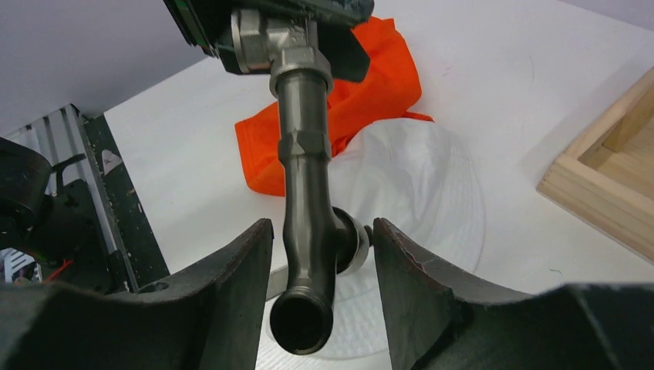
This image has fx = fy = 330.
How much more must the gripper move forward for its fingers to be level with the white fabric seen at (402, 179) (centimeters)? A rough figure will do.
Around 11 cm forward.
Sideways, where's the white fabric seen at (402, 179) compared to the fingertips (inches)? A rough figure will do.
Roughly 3 in to the right for the white fabric seen at (402, 179).
